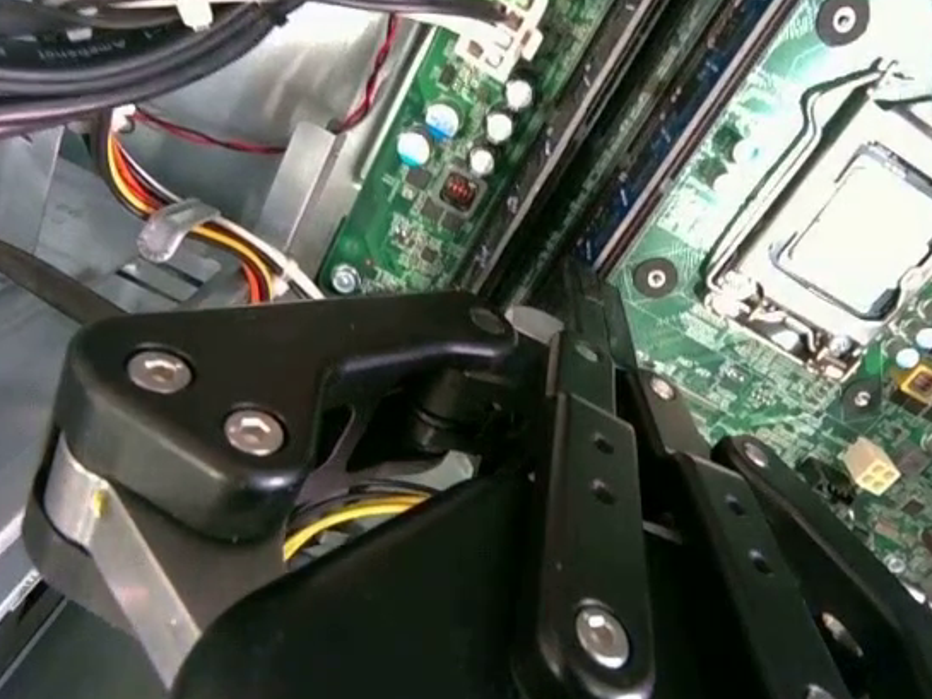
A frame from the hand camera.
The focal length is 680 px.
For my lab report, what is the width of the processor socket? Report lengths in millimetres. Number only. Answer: 66
